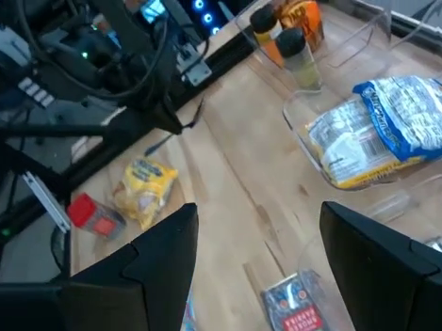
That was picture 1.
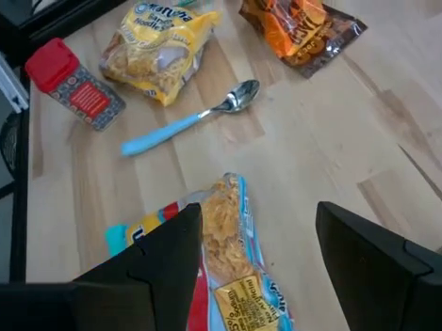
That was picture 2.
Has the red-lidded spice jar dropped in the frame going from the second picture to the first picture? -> yes
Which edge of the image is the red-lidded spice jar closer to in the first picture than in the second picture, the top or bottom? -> bottom
